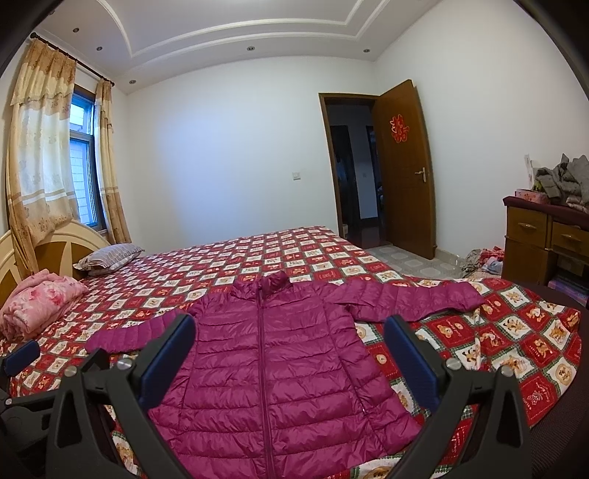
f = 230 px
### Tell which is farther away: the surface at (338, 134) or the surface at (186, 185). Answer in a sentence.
I think the surface at (338, 134).

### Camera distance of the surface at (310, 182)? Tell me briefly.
Maybe 2.53 m.

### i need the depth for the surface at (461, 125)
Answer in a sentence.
The depth is 1.30 m.

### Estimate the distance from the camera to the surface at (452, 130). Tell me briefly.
Estimated at 1.44 m.

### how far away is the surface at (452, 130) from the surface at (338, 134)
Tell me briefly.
roughly 2.12 m

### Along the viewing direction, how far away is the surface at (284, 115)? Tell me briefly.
2.28 m or so.

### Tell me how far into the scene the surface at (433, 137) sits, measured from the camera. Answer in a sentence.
I'd estimate 1.73 m.

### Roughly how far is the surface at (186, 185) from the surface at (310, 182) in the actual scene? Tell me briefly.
Roughly 1.41 m.

